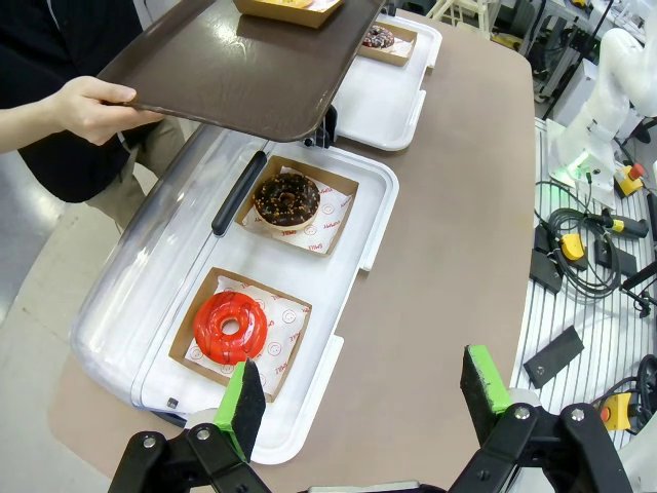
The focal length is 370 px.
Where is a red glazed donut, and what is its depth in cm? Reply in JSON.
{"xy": [224, 348], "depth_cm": 41.9}
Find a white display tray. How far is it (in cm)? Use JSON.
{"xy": [380, 100], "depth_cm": 68.5}
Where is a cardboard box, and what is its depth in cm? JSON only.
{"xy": [208, 287], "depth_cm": 46.4}
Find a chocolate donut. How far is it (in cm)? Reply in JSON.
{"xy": [285, 200], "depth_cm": 51.8}
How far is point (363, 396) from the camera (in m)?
0.455
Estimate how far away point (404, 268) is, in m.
0.557
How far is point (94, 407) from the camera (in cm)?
39.4
